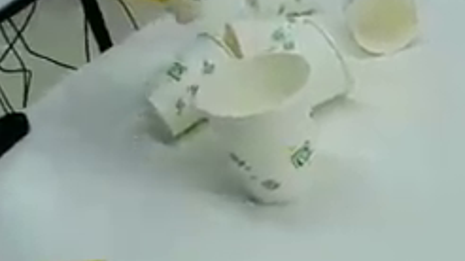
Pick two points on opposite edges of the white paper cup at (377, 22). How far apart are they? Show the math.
Actual span ~ 7.3 cm
Opposite edges: (354, 35), (415, 4)
Span in pixels = sqrt((415 - 354)**2 + (35 - 4)**2) = 68 px
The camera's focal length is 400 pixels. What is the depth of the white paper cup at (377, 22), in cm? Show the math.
Depth = focal length * actual span / span in pixels = 400 * 7.3 / 68 = 42.9 cm
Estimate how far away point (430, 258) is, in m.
0.20
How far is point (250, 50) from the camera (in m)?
0.36
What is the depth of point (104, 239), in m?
0.26
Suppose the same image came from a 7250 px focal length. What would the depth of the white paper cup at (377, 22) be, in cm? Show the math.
Depth = focal length * actual span / span in pixels = 7250 * 7.3 / 68 = 778.3 cm
